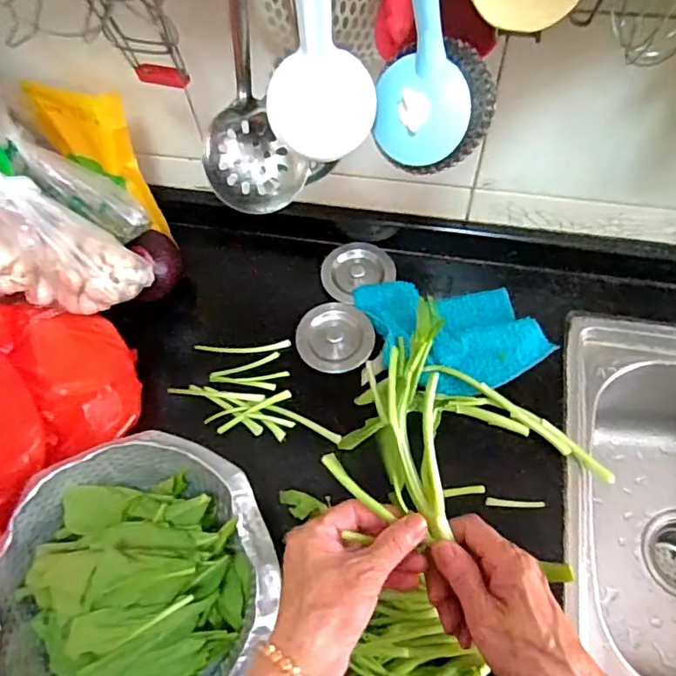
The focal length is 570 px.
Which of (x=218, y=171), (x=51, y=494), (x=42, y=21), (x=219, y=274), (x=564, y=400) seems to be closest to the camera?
(x=218, y=171)

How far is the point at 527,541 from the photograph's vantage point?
0.551m

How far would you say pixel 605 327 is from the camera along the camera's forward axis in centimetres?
66.5

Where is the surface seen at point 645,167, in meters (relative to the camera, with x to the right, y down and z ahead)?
(0.312, -0.173, 0.579)

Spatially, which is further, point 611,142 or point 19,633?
point 611,142

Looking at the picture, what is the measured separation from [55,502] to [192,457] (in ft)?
0.451

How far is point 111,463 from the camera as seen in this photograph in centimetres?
52.3

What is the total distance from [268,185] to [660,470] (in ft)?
2.335

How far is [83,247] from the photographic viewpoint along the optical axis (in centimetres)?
53.3

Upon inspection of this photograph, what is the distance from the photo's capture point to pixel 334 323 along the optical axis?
0.649 meters

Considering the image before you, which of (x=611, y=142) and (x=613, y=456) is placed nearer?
(x=611, y=142)

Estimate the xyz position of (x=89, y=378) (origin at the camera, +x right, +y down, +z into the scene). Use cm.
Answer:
(-24.1, 3.9, 55.1)

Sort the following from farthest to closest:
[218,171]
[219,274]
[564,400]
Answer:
[219,274] → [564,400] → [218,171]

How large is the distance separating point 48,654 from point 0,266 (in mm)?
347

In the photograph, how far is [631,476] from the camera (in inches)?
31.63

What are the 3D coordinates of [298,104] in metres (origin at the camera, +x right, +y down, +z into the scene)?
(-0.024, -0.142, 0.345)

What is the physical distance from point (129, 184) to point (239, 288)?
0.195m

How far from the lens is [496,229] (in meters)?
0.689

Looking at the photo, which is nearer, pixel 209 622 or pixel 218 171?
pixel 218 171

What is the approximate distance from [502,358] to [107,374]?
41.7cm

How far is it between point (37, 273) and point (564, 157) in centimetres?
53.4

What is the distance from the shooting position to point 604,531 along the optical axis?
2.502ft

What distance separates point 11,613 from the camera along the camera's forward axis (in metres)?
0.483
